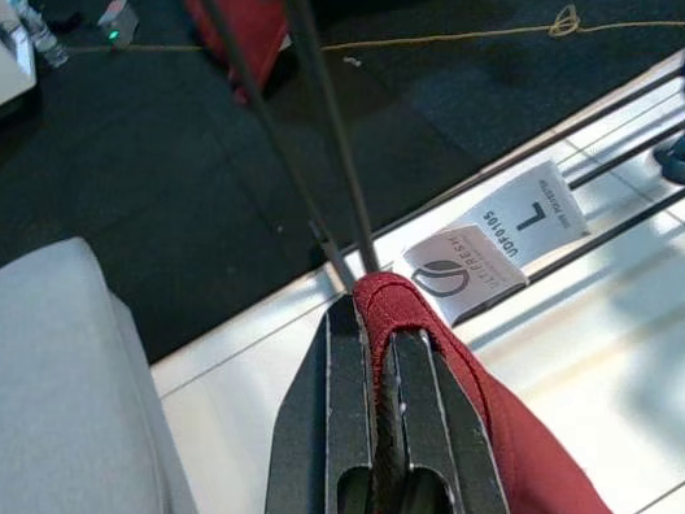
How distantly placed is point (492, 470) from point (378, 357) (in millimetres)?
24

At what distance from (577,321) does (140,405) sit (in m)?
0.676

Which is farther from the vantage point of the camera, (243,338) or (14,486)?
(243,338)

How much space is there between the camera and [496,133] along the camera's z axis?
117.1 centimetres

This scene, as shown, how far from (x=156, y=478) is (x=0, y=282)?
1.457 feet

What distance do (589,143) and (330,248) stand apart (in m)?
0.608

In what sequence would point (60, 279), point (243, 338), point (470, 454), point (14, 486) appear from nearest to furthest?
point (470, 454) < point (14, 486) < point (60, 279) < point (243, 338)

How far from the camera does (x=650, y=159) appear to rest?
1.027 meters

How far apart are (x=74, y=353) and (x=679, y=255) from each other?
95.1cm

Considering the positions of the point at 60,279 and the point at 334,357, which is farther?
the point at 60,279

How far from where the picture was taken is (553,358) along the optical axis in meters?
0.850

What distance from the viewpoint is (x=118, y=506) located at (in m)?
0.547

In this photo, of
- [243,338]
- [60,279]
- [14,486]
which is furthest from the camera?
[243,338]

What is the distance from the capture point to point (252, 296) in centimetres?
109.2

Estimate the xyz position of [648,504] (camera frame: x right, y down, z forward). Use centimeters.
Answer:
(40.0, 32.3, 71.0)

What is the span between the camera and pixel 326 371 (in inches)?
3.31

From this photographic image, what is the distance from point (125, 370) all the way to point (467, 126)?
2.940 feet

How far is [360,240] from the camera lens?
0.514m

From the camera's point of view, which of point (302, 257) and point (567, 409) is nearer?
point (567, 409)

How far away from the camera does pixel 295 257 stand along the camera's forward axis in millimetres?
1124

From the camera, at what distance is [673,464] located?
28.78 inches

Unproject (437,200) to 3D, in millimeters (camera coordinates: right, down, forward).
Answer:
(199, -119, 1103)

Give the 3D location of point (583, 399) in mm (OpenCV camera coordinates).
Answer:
(360, 212, 804)
